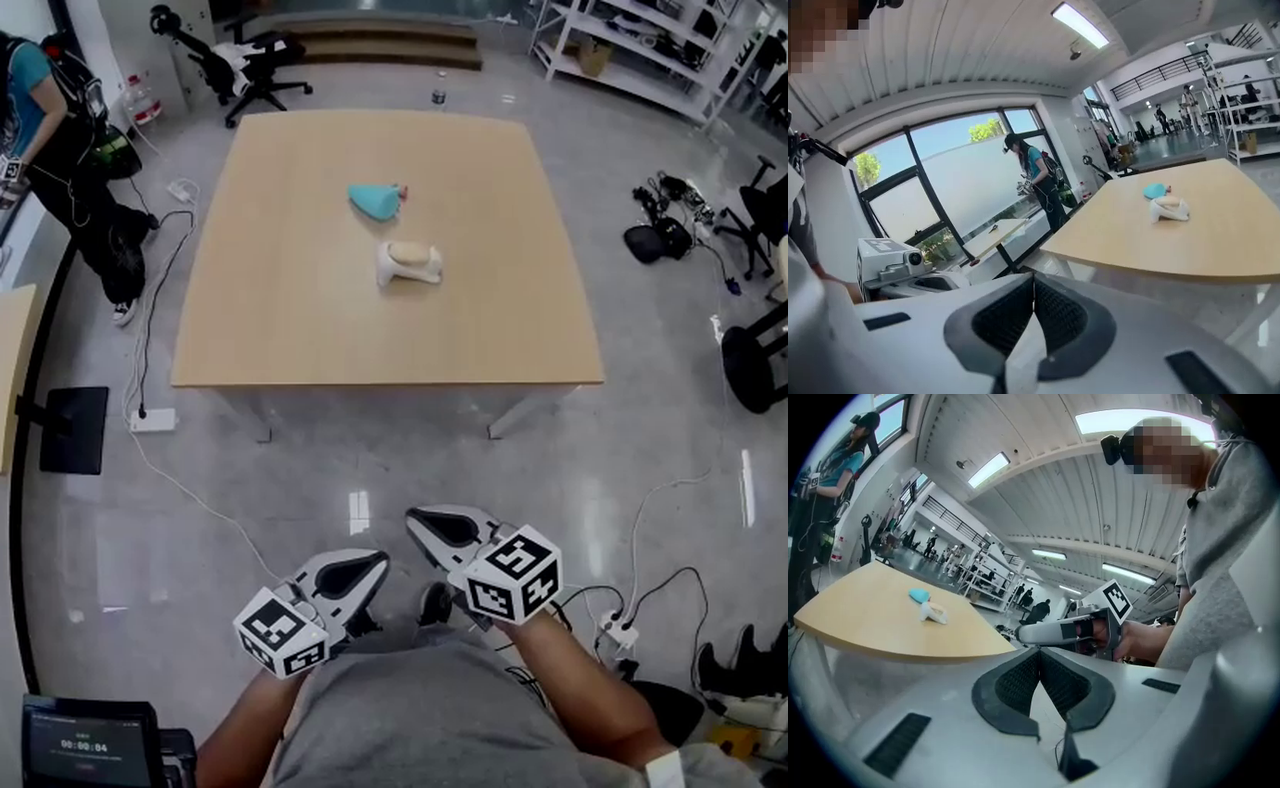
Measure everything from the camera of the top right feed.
From the viewpoint of this photo, the spot at 1041,221 is 7.8 feet away.
The distance from the camera to the spot at 1136,157 is 12.0 feet.
Measured in 3D, the distance from the spot at 988,81 to the spot at 1136,157 is 14.0 feet.
Going straight from the spot at 1041,221 to the spot at 923,96 covers 8.5 feet.
